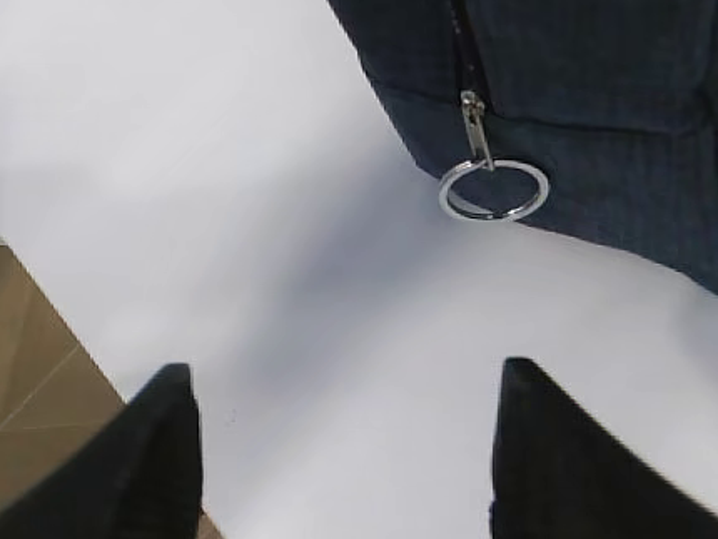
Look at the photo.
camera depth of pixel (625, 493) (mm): 83
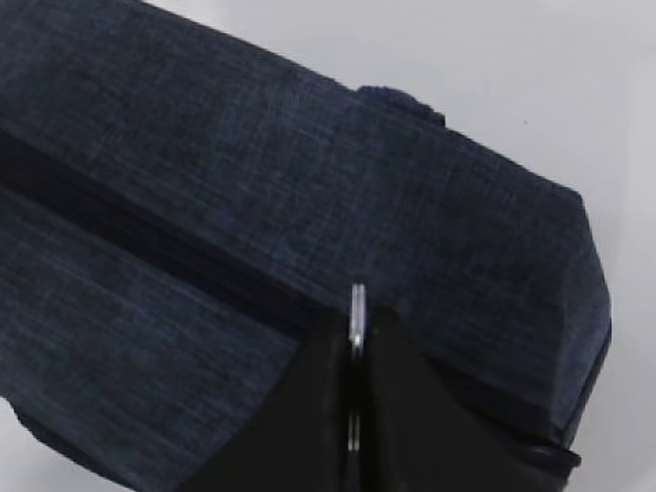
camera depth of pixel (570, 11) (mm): 357
